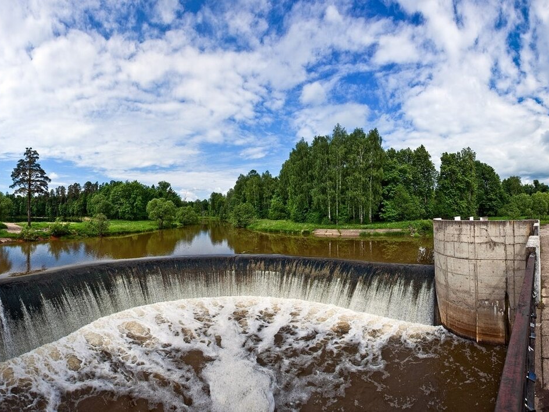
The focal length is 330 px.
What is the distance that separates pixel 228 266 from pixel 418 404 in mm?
9829

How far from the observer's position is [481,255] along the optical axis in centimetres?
1039

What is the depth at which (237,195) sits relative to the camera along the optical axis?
3038 inches

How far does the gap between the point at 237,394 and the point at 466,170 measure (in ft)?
154

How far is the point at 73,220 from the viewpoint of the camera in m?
57.9

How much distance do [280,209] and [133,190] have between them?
36.5 meters

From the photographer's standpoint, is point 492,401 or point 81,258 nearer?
point 492,401

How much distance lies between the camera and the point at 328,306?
1393 cm

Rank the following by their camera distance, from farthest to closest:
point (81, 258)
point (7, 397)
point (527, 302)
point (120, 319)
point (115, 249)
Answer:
point (115, 249), point (81, 258), point (120, 319), point (7, 397), point (527, 302)

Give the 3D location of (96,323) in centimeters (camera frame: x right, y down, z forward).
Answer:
(-651, 428, 1170)

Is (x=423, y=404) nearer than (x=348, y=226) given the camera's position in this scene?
Yes

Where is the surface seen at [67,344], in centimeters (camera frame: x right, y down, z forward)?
(-661, 440, 1014)

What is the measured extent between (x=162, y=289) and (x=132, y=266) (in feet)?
5.47

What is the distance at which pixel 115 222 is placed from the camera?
5968cm

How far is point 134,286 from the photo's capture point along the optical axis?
13606 millimetres

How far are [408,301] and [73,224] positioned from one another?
4488cm

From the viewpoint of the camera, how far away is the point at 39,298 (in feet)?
34.0

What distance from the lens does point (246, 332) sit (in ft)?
38.3

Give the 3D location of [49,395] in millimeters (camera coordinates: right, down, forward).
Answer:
(-5474, 4613, 7716)

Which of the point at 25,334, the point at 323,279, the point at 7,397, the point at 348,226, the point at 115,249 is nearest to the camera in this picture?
the point at 7,397

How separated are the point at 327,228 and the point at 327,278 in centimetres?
2560

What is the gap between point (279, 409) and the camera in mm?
7677

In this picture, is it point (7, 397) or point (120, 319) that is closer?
point (7, 397)
